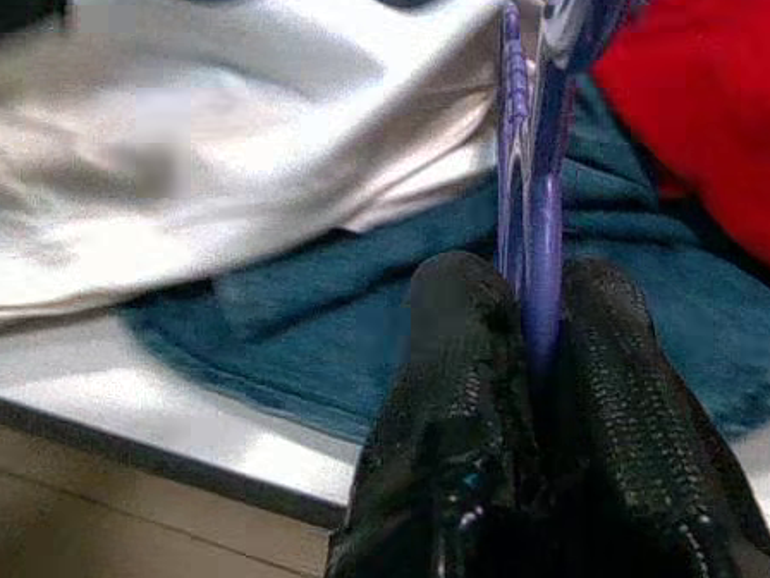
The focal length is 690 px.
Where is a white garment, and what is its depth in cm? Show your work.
Location: (165, 140)
Edges: (188, 1), (249, 261)
Span in the image = √((249 − 188)² + (261 − 1)²) = 267 px
True span ≈ 8.8 cm
Distance = focal length × true span ÷ span in the image = 690 × 8.8 ÷ 267 = 22.7 cm
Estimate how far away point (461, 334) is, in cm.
7.1
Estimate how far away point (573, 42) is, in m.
0.063
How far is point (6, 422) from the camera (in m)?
0.224
